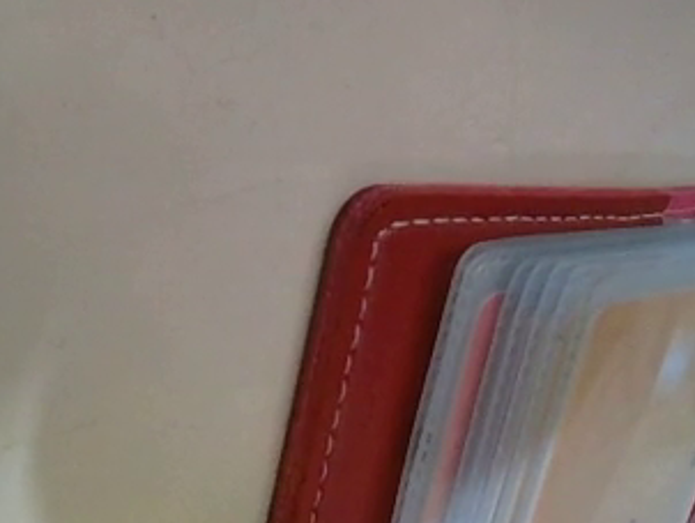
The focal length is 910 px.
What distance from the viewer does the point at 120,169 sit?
64 millimetres

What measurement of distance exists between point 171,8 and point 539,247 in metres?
0.052

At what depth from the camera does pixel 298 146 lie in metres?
0.076

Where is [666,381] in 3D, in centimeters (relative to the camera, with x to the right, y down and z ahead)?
(4.2, 1.6, 12.2)

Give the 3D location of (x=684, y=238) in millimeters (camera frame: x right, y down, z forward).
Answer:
(43, -3, 118)

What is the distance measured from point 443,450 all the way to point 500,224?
0.025m

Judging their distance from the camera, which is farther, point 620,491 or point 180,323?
point 620,491

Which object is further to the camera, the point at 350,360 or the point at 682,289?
the point at 682,289

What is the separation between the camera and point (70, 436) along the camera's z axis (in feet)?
0.225

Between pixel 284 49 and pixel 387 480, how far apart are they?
4.9cm

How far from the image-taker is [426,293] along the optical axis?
0.300 ft

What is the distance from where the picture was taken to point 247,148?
0.072m

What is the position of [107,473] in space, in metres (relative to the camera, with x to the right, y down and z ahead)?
(-0.020, 0.017, 0.073)

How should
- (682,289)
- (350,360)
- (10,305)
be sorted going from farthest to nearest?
1. (682,289)
2. (350,360)
3. (10,305)

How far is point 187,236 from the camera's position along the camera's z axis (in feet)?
0.231

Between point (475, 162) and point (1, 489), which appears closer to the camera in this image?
point (1, 489)

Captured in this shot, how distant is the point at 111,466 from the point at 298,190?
0.091ft

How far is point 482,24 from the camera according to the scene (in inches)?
3.48

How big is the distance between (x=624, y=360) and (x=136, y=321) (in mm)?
66

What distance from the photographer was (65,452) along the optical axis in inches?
2.71

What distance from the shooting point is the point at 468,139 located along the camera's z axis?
0.093m

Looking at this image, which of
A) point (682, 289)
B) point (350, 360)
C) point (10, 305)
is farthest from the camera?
point (682, 289)
